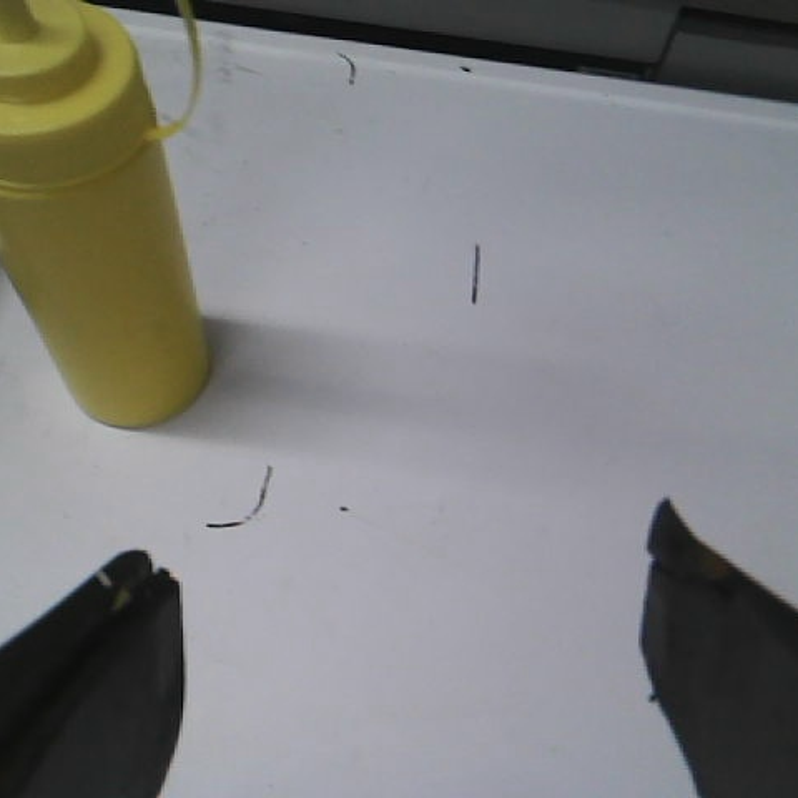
<question>Is the bottle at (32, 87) on the left or right of the gripper as seen in the photo?</question>
<answer>left</answer>
<question>Tell me the up/down offset of the bottle relative to the end effector's line of sight in the wrist image. [mm]</question>
<answer>67 up</answer>
<question>How far does the hand have to reach forward to get level with the bottle in mm? Just the number.</question>
<answer>138</answer>
